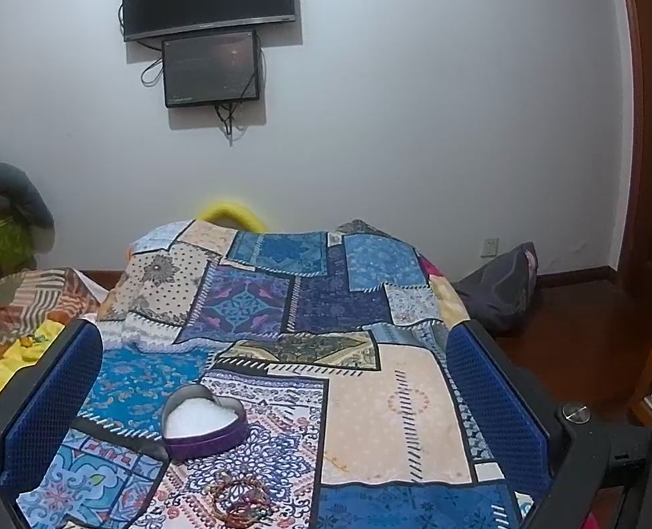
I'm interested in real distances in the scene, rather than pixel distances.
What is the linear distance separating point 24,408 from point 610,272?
248.2 cm

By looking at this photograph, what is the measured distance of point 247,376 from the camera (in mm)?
549

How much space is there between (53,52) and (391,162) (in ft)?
5.353

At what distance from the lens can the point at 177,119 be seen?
155.8 cm

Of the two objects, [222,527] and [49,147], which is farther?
[49,147]

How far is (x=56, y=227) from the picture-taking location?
1699 mm

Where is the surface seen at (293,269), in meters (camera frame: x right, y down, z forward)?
(-0.080, 0.013, 1.013)

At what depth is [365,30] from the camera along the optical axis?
1.464 meters

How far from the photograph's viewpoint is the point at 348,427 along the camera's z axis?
46.8cm

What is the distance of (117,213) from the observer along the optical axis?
169.3 cm

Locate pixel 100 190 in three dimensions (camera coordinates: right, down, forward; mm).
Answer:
(-1021, -318, 1648)

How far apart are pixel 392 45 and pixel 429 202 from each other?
2.256 ft

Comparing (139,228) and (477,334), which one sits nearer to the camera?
(477,334)

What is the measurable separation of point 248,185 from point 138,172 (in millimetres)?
497

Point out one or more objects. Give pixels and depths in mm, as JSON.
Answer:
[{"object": "dark bag", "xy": [503, 296], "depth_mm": 1580}]

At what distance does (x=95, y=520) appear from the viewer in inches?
11.69

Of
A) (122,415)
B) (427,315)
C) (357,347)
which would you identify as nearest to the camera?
(122,415)

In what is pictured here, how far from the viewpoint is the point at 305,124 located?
1601 mm
